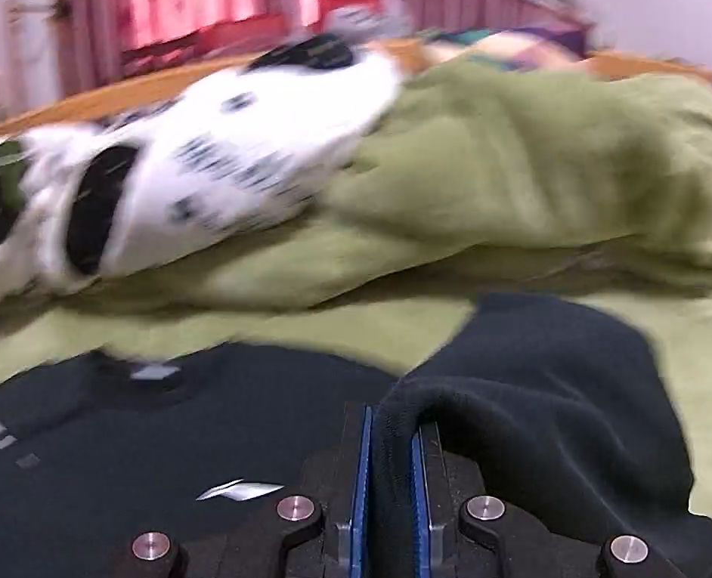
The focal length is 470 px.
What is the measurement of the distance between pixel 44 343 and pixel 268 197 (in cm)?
34.0

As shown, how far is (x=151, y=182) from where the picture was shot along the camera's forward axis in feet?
1.415

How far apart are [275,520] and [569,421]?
0.085 m

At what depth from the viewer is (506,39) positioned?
731 millimetres

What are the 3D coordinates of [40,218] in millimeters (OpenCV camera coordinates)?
(-405, -91, 493)

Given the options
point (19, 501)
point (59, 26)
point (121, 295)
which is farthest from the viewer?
point (59, 26)

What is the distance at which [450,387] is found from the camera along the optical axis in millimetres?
111

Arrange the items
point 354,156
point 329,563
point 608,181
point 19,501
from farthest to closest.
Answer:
point 354,156 > point 608,181 > point 19,501 > point 329,563

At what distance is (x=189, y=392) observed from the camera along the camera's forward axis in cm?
38.6

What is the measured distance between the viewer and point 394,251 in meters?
0.472

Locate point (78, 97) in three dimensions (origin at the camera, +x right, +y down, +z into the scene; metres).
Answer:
(-0.569, -0.388, 0.770)

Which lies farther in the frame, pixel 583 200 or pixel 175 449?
pixel 583 200

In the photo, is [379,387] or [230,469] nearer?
[230,469]

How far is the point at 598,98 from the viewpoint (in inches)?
14.88

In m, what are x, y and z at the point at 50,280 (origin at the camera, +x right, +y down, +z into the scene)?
(-0.398, -0.013, 0.512)

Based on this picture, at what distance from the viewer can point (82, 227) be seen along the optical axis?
18.34 inches

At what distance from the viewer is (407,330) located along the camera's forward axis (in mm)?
450

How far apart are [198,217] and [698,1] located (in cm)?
158.2

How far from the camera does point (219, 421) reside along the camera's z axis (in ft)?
1.163

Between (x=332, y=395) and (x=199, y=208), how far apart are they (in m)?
0.228

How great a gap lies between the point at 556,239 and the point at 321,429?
294 mm

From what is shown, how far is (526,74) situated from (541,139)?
88 mm

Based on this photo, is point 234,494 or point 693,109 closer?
point 234,494
